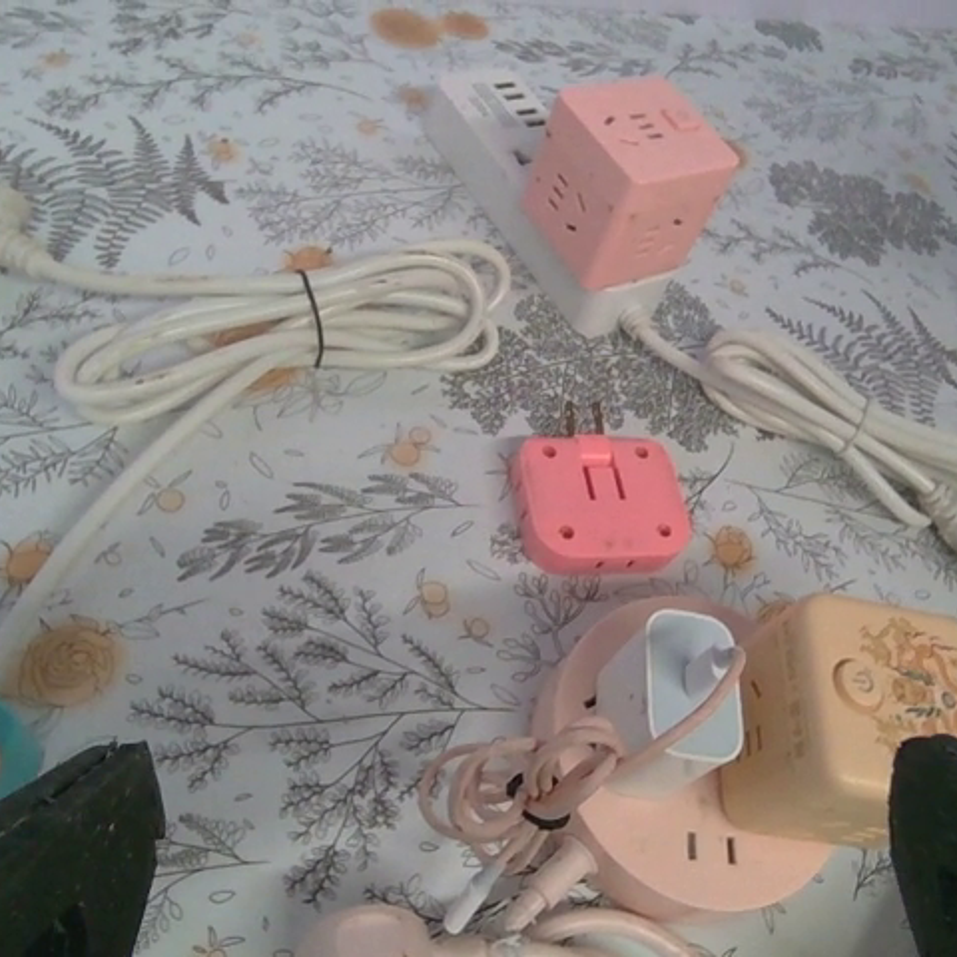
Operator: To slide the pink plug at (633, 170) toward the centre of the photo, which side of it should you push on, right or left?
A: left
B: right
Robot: B
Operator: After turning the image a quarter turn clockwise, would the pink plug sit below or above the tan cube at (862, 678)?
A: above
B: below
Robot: A
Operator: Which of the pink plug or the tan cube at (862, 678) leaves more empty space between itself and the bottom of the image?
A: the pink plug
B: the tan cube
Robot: A
